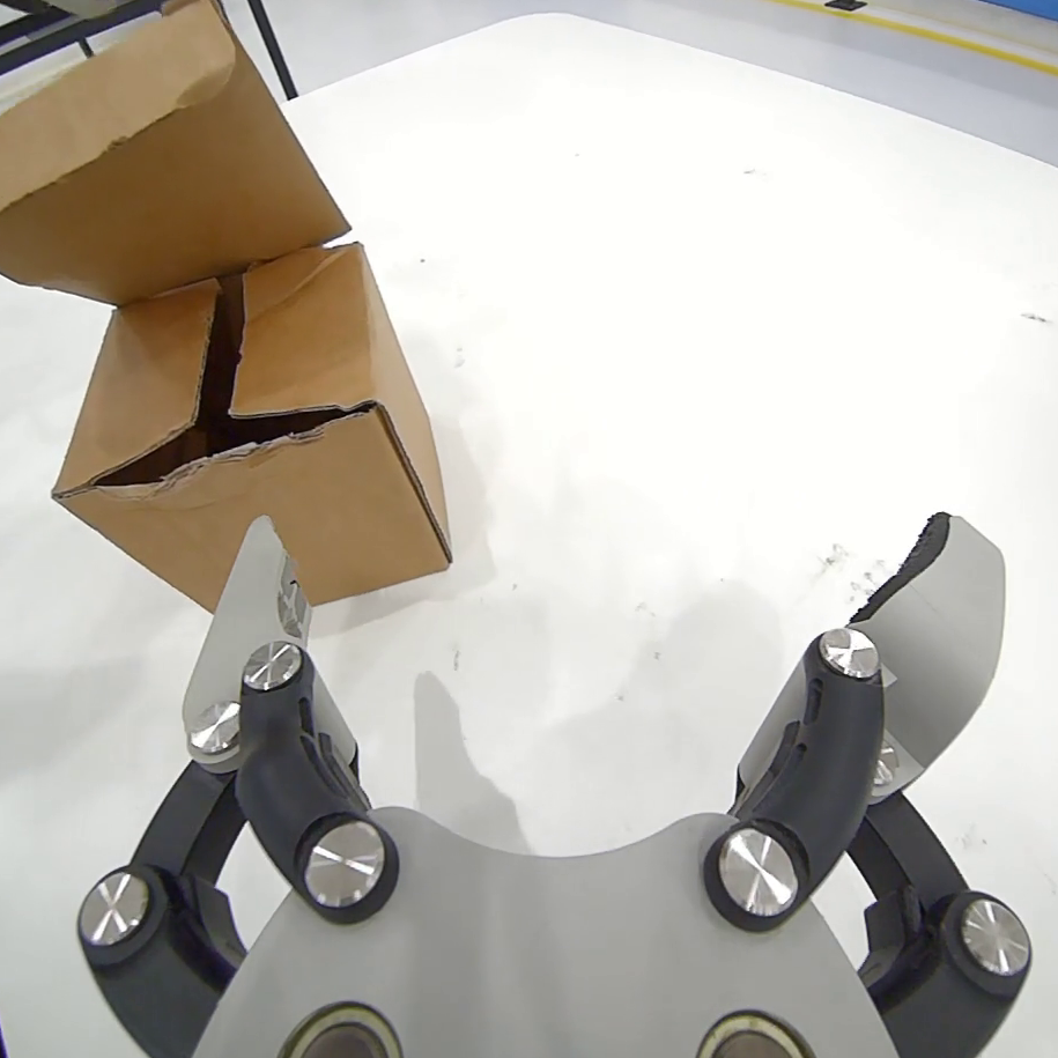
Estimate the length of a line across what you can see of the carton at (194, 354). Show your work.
Actual size: about 14.8 cm
Opposite edges: (31, 96), (347, 595)
Size in the image = sqrt((347 - 31)^2 + (595 - 96)^2) = 591 px
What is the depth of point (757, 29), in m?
2.13
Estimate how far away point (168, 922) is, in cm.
6.7
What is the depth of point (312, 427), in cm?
14.5
